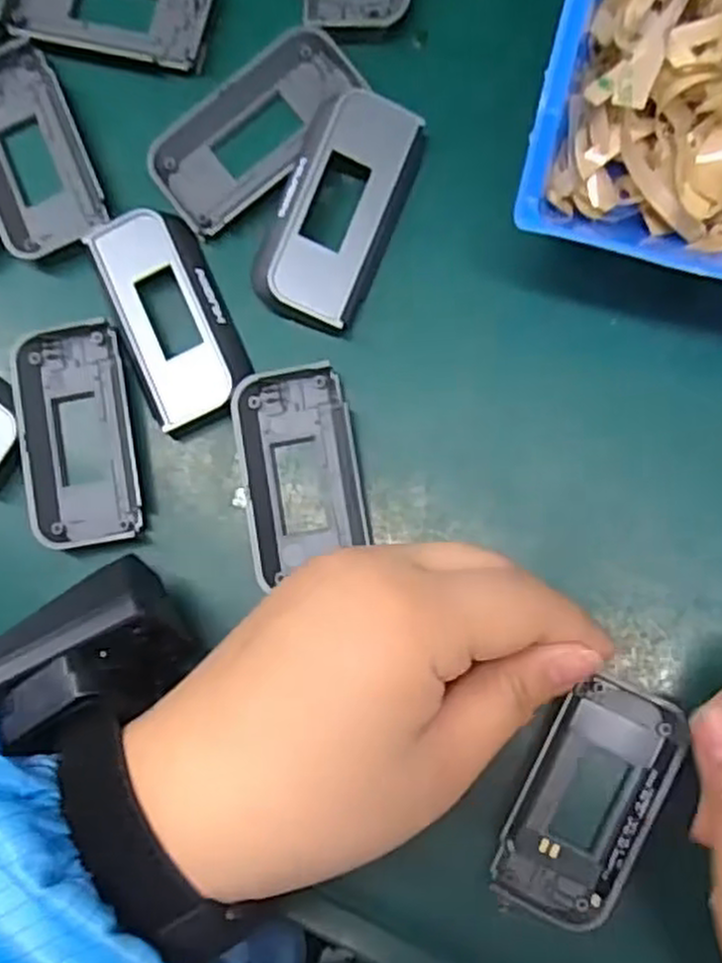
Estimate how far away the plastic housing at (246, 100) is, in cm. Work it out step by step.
Edge pixels: (167, 200), (345, 55)
True span ≈ 7.7 cm
Span in the image = √((345 - 167)² + (200 - 55)²) = 230 px
Focal length ≈ 780 px
Depth = focal length × true span / span in the image = 780 × 7.7 / 230 = 26.1 cm
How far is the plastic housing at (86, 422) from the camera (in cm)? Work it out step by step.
Edge pixels: (59, 328), (92, 547)
True span ≈ 7.6 cm
Span in the image = √((92 - 59)² + (547 - 328)²) = 221 px
Depth = focal length × true span / span in the image = 780 × 7.6 / 221 = 26.8 cm
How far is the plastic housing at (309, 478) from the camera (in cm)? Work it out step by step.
Edge pixels: (246, 379), (278, 584)
True span ≈ 6.9 cm
Span in the image = √((278 - 246)² + (584 - 379)²) = 207 px
Depth = focal length × true span / span in the image = 780 × 6.9 / 207 = 26.0 cm
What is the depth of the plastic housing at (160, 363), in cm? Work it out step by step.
Edge pixels: (128, 212), (214, 414)
True span ≈ 7.4 cm
Span in the image = √((214 - 128)² + (414 - 212)²) = 220 px
Depth = focal length × true span / span in the image = 780 × 7.4 / 220 = 26.2 cm
